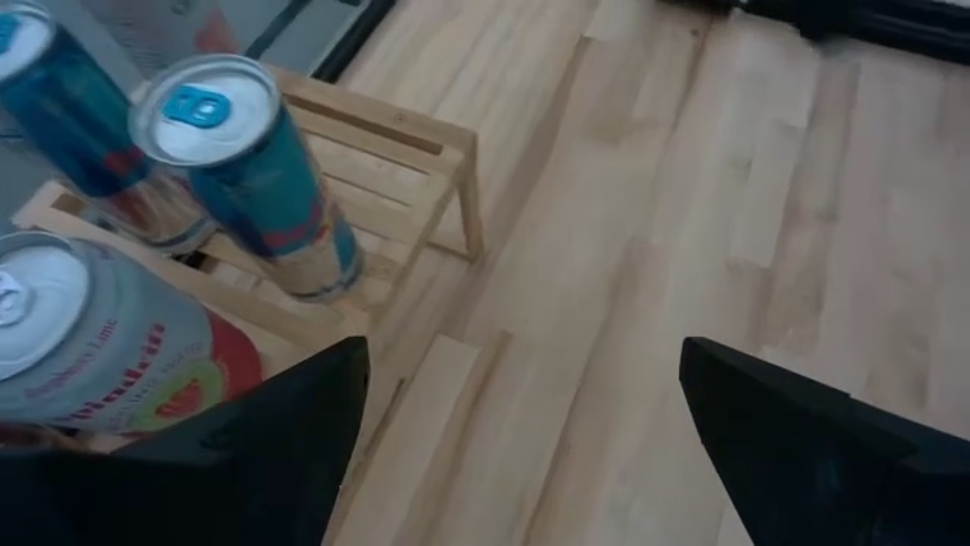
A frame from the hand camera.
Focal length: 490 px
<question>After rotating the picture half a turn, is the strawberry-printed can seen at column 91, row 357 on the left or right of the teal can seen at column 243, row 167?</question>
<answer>Right</answer>
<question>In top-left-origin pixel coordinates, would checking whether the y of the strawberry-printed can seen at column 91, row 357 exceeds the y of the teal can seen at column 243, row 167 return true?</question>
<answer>Yes</answer>
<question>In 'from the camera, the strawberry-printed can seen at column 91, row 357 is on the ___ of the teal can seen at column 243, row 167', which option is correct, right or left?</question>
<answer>Left</answer>
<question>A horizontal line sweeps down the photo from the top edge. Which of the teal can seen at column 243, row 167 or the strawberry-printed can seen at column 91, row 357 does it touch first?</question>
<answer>The teal can</answer>
